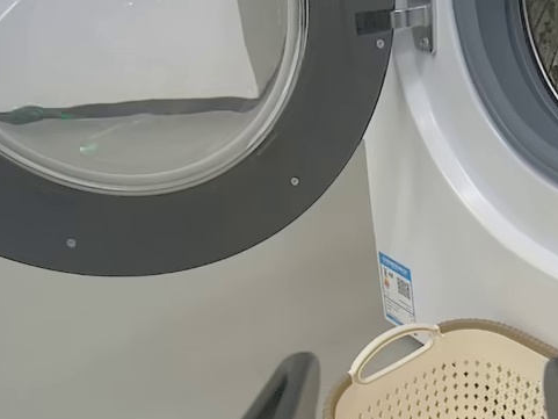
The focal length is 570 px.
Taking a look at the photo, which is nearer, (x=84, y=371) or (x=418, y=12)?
(x=418, y=12)

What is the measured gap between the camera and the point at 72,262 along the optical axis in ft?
1.730

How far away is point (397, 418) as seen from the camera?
0.539 metres

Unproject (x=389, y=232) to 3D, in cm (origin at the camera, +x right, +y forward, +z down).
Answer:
(12.8, 66.5, 2.6)

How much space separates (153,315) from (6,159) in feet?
1.589

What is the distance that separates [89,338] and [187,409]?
0.247 m

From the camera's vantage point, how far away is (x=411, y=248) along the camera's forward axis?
637mm

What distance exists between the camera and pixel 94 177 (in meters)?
0.493

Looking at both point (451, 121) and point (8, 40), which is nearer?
point (8, 40)

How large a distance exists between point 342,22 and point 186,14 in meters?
0.125

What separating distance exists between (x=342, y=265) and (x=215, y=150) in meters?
0.478

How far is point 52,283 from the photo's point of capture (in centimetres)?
105.9

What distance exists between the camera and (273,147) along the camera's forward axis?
1.714 feet

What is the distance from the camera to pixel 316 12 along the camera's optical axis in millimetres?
485

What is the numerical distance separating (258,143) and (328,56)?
95mm

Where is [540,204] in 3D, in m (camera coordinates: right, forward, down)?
(0.226, 0.470, -0.007)

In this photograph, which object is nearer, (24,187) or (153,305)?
(24,187)

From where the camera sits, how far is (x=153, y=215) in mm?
523

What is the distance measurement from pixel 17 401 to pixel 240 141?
0.511 metres

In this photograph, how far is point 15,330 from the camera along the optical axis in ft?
3.109

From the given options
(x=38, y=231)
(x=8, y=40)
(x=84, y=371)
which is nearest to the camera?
(x=8, y=40)

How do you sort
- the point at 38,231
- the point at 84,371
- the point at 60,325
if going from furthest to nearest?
the point at 60,325 → the point at 84,371 → the point at 38,231

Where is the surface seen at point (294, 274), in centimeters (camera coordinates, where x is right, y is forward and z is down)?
(2.5, 94.7, 10.6)
